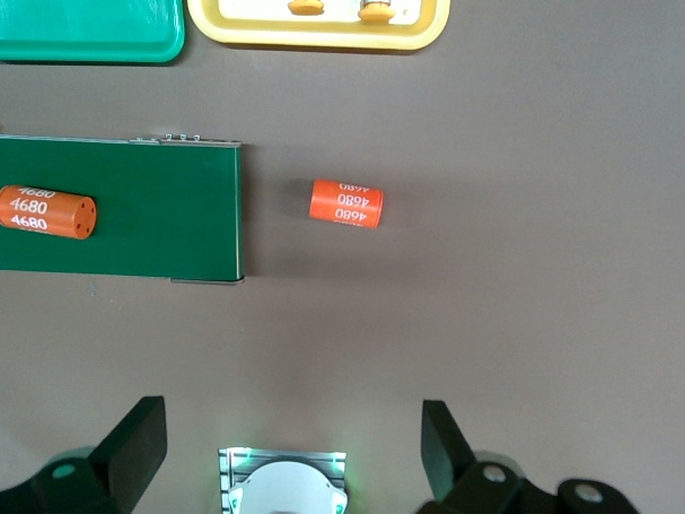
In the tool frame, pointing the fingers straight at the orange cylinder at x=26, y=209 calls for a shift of 29.6 centimetres to the left and 7.0 centimetres up.
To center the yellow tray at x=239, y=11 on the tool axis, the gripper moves 7.9 centimetres to the left and 28.0 centimetres up.
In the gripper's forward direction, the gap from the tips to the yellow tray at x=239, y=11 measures 33.7 centimetres.
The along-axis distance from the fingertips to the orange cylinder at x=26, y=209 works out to 29.5 centimetres.
